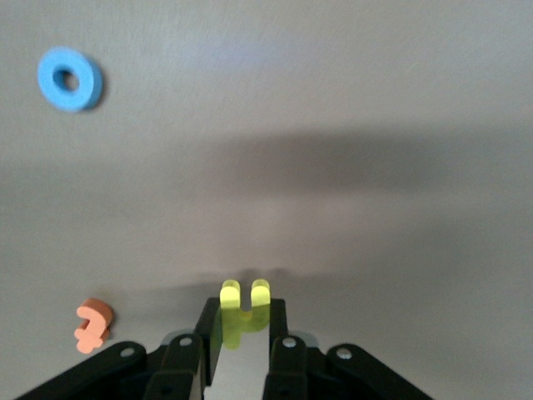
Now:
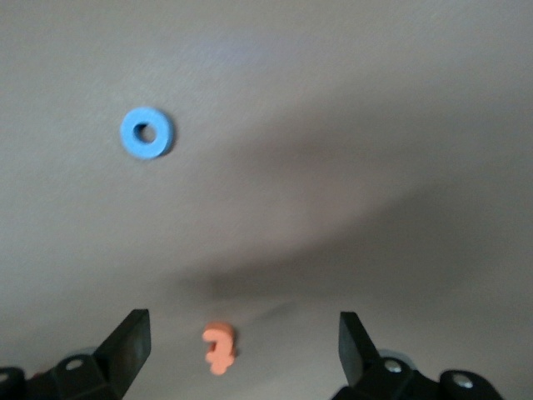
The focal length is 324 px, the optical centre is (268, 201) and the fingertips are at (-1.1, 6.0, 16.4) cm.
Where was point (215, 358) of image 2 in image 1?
[84, 336]
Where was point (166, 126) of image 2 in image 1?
[91, 81]
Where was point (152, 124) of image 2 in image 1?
[77, 73]
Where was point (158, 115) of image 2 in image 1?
[85, 66]
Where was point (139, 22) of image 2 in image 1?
out of view
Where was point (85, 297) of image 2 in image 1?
out of view
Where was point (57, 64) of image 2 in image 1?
out of view
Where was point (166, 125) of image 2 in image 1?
[92, 80]
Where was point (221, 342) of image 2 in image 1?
[94, 322]
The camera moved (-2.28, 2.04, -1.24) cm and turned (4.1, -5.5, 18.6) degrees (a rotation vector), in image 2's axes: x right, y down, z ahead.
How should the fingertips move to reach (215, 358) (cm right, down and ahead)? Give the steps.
Same point in image 1: (84, 336)
Lens distortion: small
Corrected for the turn = (84, 336) rotated by (-4.1, 5.5, -18.6) degrees = (172, 405)
Disparity in y = 405 − 358 = 47 px
Pixels from centre = 405 − 201 = 204 px
Depth = (focal length × move down − pixels from centre × move ahead) ÷ disparity = (324 × 2.04 − 204 × (-1.24)) ÷ 47 = (660.96 − (-252.96)) ÷ 47 = 913.92 ÷ 47 = 19.4 cm
Right of the camera = (x − centre x) × depth ÷ focal length = (215 − 268) × 19.4 ÷ 324 = -3.2 cm
Down from the camera = (y − centre y) × depth ÷ focal length = (358 − 201) × 19.4 ÷ 324 = 9.4 cm
From the fingertips = (right, down, depth) − fingertips = (-3.2, 9.4, 19.4) − (-1.1, 6.0, 16.4) = (-2.1, 3.4, 3.0) cm
Is that point where the fingertips would close? no
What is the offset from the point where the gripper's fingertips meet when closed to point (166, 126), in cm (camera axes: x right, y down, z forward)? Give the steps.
Same point in image 1: (91, 81)
Lens distortion: small
Corrected for the turn = (91, 81) rotated by (-4.1, 5.5, -18.6) degrees = (109, 165)
Disparity in x = 109 − 166 = -57 px
Pixels from centre = 109 − 268 = -159 px
Depth = (focal length × move right − pixels from centre × move ahead) ÷ disparity = (324 × (-2.28) − (-159) × (-1.24)) ÷ (-57) = (-738.72 − 197.16) ÷ (-57) = -935.88 ÷ (-57) = 16.4 cm
Right of the camera = (x − centre x) × depth ÷ focal length = (166 − 268) × 16.4 ÷ 324 = -5.2 cm
Down from the camera = (y − centre y) × depth ÷ focal length = (126 − 201) × 16.4 ÷ 324 = -3.8 cm
From the fingertips = (right, down, depth) − fingertips = (-5.2, -3.8, 16.4) − (-1.1, 6.0, 16.4) = (-4.1, -9.8, 0.0) cm
Is that point where the fingertips would close? no
